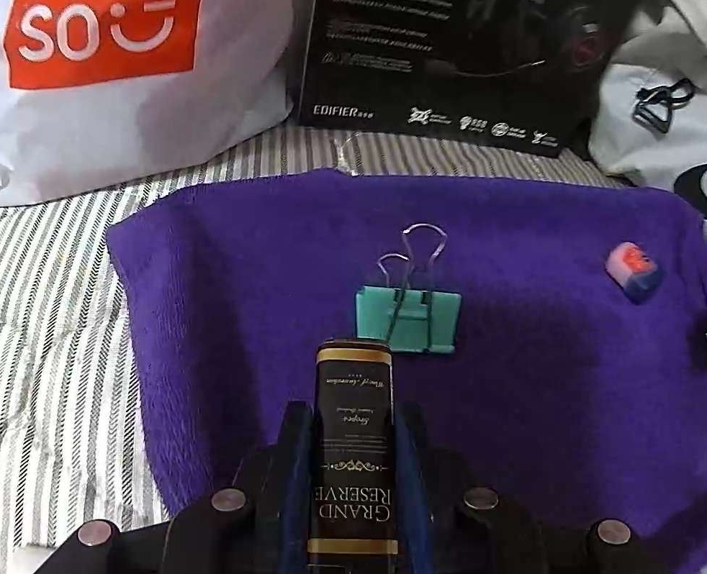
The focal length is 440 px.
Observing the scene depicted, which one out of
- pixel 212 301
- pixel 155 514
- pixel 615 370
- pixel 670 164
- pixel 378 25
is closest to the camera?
pixel 155 514

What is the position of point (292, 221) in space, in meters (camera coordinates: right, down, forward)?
(-0.027, -0.029, 0.192)

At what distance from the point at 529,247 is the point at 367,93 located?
14.0 cm

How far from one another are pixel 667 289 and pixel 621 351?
84 mm

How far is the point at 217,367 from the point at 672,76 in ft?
1.22

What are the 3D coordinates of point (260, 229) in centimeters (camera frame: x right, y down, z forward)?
(-4.0, -2.5, 18.7)

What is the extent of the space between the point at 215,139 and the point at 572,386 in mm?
227

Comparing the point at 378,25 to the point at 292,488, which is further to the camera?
the point at 378,25

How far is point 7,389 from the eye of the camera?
0.480 ft

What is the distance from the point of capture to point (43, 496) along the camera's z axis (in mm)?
125

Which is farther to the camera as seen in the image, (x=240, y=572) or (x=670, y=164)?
(x=670, y=164)

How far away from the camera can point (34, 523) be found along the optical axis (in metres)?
0.12

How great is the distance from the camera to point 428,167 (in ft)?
0.92

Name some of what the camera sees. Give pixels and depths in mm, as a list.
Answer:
- fuzzy purple cloth [539, 380]: 187 mm
- teal metal binder clip [407, 320]: 180 mm

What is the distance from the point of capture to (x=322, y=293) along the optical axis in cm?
19.3

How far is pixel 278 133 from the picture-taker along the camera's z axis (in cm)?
27.5

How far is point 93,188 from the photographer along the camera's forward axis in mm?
214

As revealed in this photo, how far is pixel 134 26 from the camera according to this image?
135 mm
